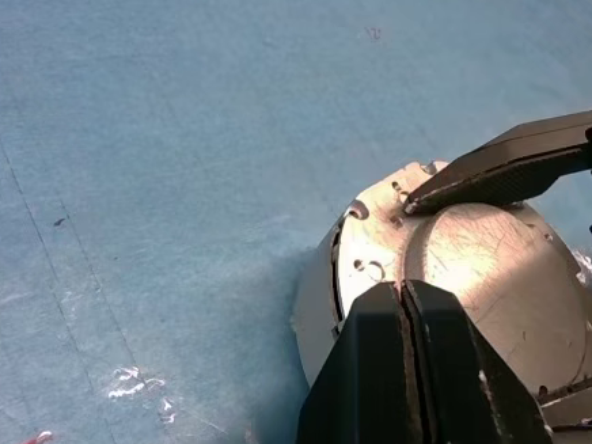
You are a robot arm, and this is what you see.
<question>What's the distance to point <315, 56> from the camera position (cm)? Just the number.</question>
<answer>24.1</answer>
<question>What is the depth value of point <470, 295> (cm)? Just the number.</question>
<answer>13.3</answer>
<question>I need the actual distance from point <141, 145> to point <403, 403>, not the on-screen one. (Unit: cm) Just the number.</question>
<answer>14.3</answer>
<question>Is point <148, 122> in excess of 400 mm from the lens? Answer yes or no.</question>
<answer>No</answer>
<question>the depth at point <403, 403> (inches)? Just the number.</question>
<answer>2.6</answer>
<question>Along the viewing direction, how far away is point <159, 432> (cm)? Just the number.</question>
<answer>14.1</answer>
